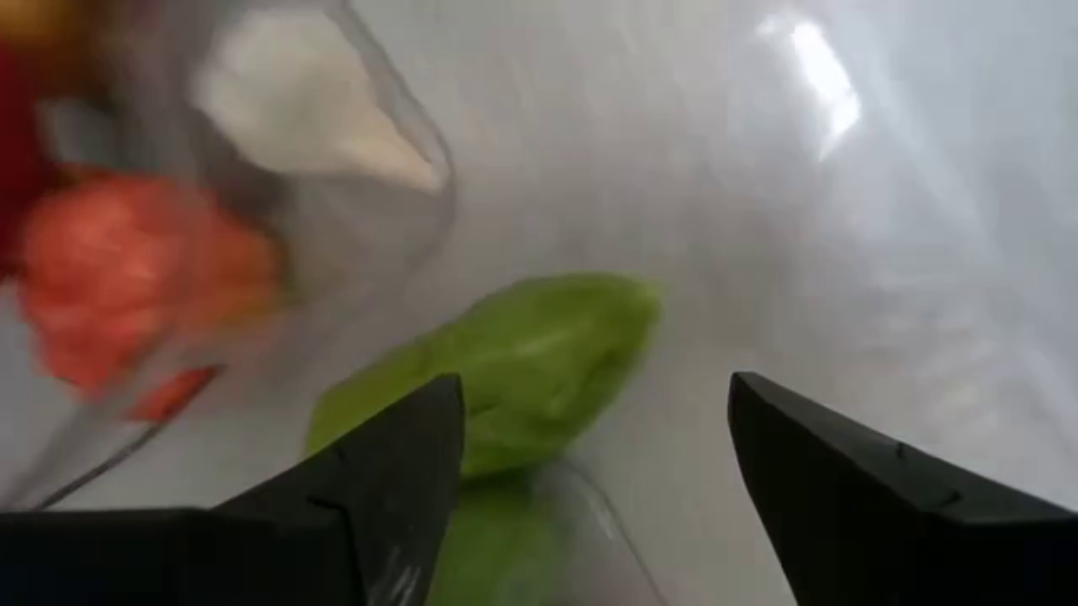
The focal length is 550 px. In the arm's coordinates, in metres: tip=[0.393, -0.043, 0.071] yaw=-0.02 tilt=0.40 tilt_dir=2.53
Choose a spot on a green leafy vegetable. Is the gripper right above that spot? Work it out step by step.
Green leafy vegetable: at (544, 345)
Spot straight below the gripper: (655, 334)
Offset right in the image ≈ -0.028 m
Offset up in the image ≈ -0.001 m
Image right, in the arm's axes = (cos(yaw), sin(yaw)) = (cos(-0.02), sin(-0.02)) = (1.000, -0.020)
Image up, in the arm's axes = (-sin(yaw), cos(yaw)) = (0.020, 1.000)
Move = offset right × image right + offset up × image up = -0.028 × (1.000, -0.020) + (-0.001) × (0.020, 1.000) = (-0.028, 0.000) m
Target = tip + move = (0.393, -0.043) + (-0.028, 0.000) = (0.365, -0.043) m
Length of the move = √((-0.028)² + 0.000²) = 0.028 m
Lined up (within 0.02 m)? 0.028 ≥ 0.02, so no
